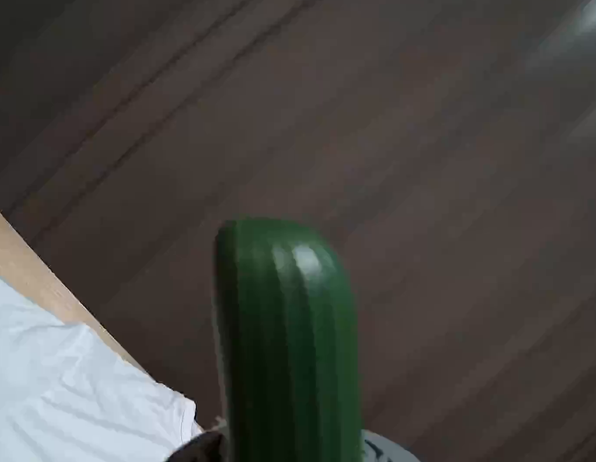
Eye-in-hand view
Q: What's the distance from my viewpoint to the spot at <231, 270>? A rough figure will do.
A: 0.08 m.
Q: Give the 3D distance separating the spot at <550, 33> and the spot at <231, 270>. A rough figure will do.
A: 1.30 m.
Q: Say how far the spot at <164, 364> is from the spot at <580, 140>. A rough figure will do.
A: 1.24 m.
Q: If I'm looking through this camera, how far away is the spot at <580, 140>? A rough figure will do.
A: 1.09 m.
